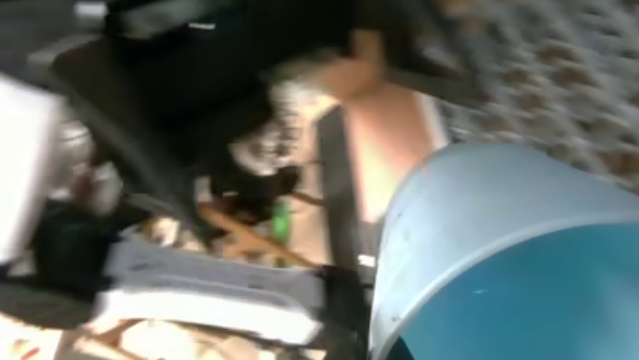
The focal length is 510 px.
In the actual world, the point at (170, 307) is how far from the point at (611, 324), in centimetres?
Approx. 40.3 centimetres.
The point at (367, 158) and the point at (237, 329): which of them is farther from the lens?
The point at (367, 158).
In this picture, how far from the camera is the point at (95, 61), in centimetres?
Approx. 17.2 centimetres.
distance from the point at (95, 61) to the point at (67, 256), in centimetres?
Approx. 30.5 centimetres.
